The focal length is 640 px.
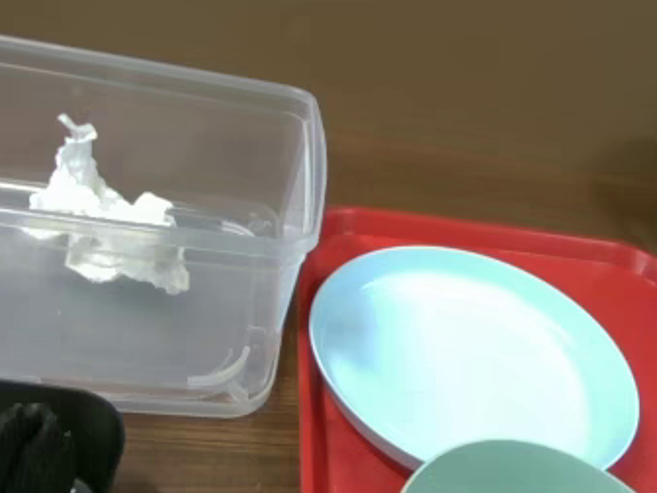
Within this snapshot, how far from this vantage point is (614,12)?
555 millimetres

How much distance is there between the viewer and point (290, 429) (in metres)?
0.313

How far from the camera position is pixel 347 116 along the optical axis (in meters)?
0.606

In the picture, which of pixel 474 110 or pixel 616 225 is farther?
pixel 474 110

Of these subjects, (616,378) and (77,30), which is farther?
(77,30)

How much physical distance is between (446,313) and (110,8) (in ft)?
1.259

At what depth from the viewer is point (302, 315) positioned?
1.243 feet

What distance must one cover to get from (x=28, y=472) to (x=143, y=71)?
1.101 ft

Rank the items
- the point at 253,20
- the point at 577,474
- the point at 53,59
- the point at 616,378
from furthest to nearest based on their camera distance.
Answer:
the point at 253,20, the point at 53,59, the point at 616,378, the point at 577,474

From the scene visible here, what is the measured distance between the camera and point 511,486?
0.266 meters

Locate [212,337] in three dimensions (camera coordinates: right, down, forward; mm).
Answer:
(-62, 49, 355)

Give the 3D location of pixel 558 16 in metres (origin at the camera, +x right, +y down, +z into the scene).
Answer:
(0.211, -0.210, 0.555)

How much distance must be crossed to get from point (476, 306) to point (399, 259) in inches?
2.31

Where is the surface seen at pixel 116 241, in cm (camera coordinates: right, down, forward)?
(-8.3, -0.2, 25.7)

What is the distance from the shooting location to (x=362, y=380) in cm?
34.2

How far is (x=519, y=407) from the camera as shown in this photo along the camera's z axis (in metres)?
0.344

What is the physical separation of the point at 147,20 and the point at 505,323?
0.391 meters

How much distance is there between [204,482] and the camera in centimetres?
28.2

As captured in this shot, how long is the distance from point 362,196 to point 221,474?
28.2cm

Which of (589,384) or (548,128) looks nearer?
(589,384)

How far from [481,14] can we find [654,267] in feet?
0.867

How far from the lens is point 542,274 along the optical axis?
18.21 inches

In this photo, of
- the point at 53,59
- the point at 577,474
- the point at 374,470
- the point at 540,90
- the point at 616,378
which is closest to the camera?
the point at 577,474
